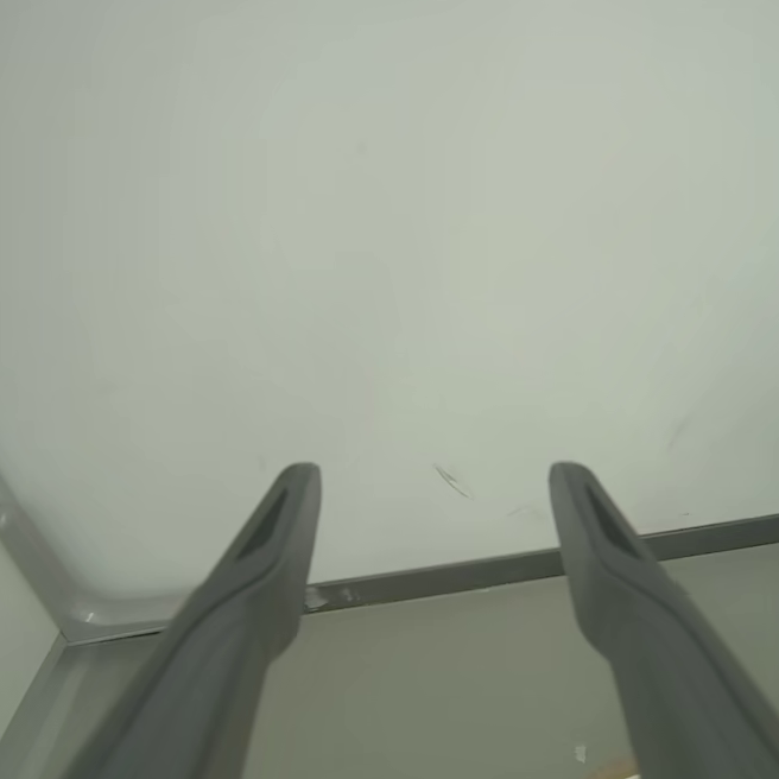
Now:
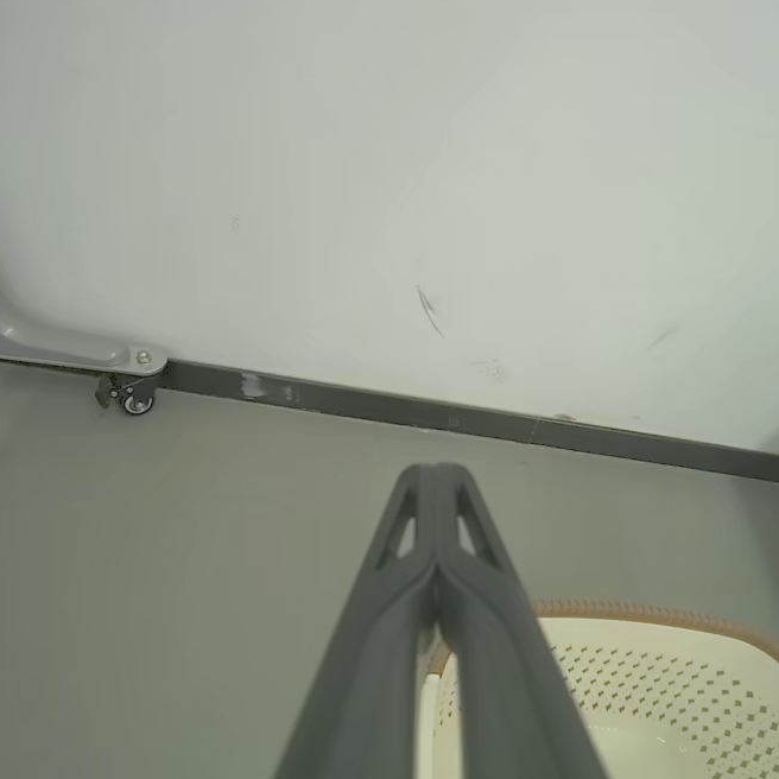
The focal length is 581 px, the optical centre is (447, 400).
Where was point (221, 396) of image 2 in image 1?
[290, 615]
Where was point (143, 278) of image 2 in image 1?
[195, 532]
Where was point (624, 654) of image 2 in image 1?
out of view
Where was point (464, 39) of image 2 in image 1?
[407, 258]
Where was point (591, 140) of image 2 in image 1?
[543, 296]
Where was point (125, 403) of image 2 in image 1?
hidden
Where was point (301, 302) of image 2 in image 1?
[338, 509]
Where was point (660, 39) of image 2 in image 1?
[569, 202]
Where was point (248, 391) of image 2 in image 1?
[311, 603]
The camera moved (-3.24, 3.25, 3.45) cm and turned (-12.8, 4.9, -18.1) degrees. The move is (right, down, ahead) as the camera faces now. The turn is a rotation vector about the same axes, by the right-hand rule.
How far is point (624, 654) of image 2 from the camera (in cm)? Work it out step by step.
Same point in image 1: out of view, so can't triangulate
Estimated depth ≈ 43.8 cm
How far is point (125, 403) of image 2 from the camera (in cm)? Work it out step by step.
Same point in image 1: hidden, so can't triangulate
Estimated depth ≈ 66.8 cm
